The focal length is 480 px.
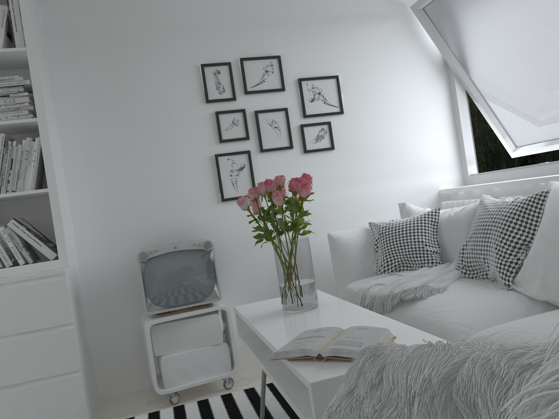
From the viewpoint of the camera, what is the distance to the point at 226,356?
2701 mm

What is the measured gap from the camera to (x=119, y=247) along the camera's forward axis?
2.93 metres

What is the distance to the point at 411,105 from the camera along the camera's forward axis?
3.47 meters

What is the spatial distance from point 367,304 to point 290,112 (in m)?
1.41

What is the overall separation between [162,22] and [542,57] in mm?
2315

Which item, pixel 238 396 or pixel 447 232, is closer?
pixel 238 396

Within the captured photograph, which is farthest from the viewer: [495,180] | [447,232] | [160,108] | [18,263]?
[495,180]

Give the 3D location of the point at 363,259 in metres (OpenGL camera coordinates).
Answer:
(0.52, -0.31, -2.98)

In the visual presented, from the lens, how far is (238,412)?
2377mm

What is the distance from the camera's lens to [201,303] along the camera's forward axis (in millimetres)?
2659

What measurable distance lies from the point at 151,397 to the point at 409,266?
1.67 metres

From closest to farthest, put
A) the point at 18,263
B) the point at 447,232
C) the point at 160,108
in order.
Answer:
the point at 18,263, the point at 447,232, the point at 160,108

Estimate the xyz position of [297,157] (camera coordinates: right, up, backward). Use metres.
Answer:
(0.12, 0.35, -3.24)

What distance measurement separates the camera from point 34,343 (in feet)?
7.87

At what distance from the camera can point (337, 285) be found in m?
3.02

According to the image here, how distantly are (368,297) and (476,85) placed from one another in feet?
6.17

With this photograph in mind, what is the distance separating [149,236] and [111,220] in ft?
0.80

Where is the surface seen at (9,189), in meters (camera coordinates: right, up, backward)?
(-1.43, 0.11, -2.56)

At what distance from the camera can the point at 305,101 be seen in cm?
326

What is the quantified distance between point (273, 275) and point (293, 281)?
3.67 ft

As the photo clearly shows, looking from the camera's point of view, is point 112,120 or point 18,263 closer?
point 18,263

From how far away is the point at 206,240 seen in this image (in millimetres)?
2677

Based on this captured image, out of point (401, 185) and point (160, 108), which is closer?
point (160, 108)
